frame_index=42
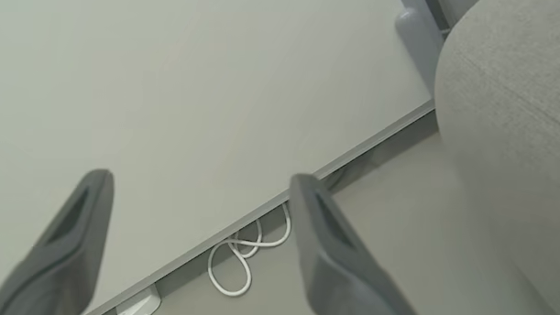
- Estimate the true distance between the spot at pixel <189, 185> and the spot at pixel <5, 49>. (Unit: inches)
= 14.0
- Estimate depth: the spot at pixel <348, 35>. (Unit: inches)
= 27.2
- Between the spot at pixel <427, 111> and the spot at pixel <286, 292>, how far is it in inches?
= 15.0
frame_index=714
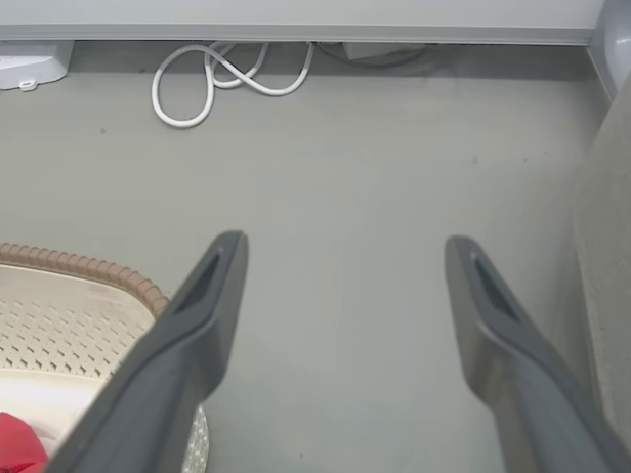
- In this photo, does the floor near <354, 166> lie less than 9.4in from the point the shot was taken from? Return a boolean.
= false
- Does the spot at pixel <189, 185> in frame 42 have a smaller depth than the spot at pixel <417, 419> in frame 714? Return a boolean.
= false
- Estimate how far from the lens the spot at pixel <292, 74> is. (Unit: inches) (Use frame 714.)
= 24.3
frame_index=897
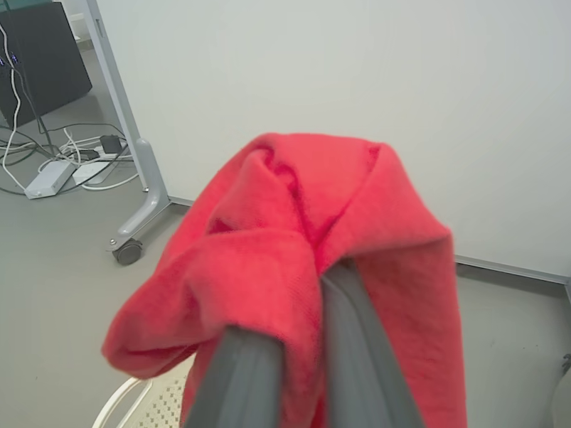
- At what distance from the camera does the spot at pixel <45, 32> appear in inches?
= 62.4
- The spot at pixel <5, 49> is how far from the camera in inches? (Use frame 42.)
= 23.0
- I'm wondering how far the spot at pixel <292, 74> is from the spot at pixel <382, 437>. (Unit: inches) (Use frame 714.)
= 17.3
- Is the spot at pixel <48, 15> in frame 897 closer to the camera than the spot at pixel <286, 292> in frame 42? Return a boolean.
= false
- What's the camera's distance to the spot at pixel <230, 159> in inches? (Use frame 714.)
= 21.4
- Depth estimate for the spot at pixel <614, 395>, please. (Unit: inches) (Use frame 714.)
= 8.9
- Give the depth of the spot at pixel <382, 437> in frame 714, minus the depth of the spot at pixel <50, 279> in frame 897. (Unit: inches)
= -18.5
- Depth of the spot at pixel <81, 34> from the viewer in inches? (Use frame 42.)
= 23.6
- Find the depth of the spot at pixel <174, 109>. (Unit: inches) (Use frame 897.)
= 28.9
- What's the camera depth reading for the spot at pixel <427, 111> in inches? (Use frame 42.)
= 31.0
